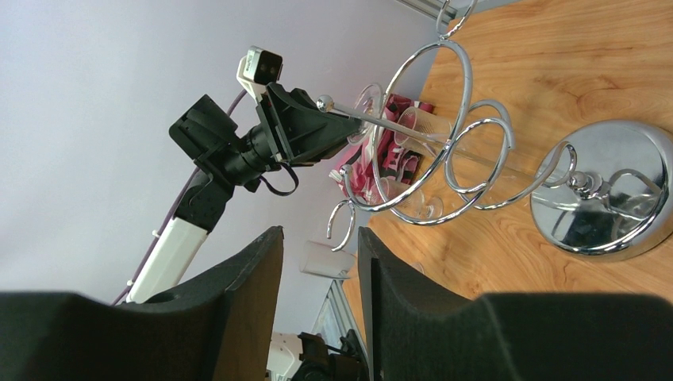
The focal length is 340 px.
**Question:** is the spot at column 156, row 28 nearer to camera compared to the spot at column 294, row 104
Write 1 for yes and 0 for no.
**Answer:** 0

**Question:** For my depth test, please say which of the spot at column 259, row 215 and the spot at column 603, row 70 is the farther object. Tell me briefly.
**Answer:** The spot at column 259, row 215.

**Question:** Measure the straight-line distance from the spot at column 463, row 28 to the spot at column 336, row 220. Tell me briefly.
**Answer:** About 53.7 centimeters, straight-line.

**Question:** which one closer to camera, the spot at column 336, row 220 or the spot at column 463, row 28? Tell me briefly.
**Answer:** The spot at column 463, row 28, I think.

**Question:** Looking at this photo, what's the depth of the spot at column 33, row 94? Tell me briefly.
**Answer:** Roughly 69.2 centimeters from the viewpoint.

